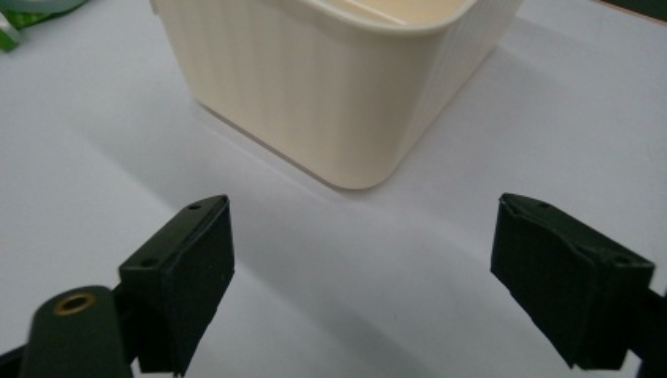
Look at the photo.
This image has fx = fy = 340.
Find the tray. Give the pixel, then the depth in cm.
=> (315,87), 12.0 cm
